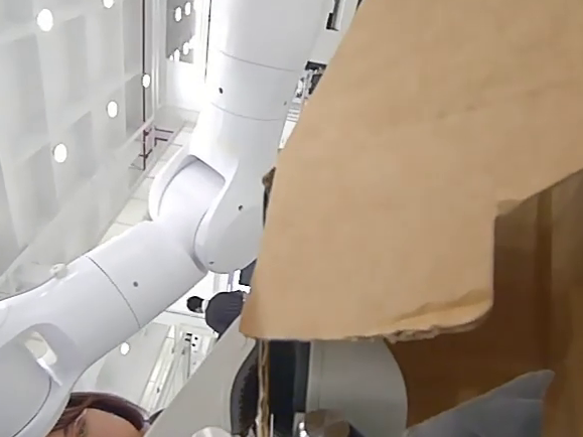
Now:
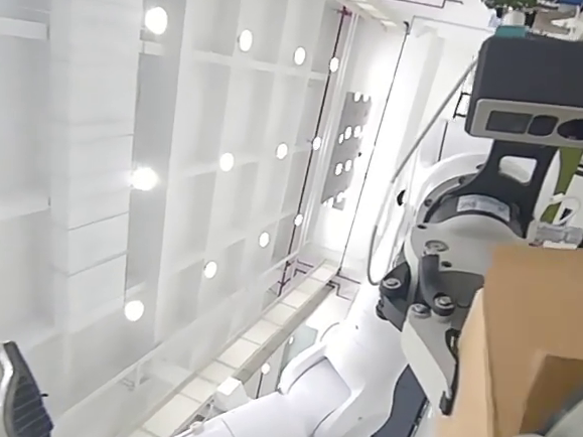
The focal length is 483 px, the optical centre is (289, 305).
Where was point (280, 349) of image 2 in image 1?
hidden
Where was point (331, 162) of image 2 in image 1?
[168, 6]
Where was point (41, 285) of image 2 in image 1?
out of view
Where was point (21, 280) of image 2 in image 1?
out of view
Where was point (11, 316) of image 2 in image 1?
out of view
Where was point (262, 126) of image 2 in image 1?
out of view
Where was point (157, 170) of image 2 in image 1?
out of view
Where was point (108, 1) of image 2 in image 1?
out of view
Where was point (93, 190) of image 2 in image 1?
out of view
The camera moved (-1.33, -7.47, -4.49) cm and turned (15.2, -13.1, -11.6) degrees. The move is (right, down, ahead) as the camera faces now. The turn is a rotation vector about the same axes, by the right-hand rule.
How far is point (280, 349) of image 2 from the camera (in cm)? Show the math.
In image 1: hidden, so can't triangulate
Depth ≈ 672.9 cm
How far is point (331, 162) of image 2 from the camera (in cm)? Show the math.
In image 1: (168, 6)
Lens distortion: too large to triangulate
Depth ≈ 669.6 cm
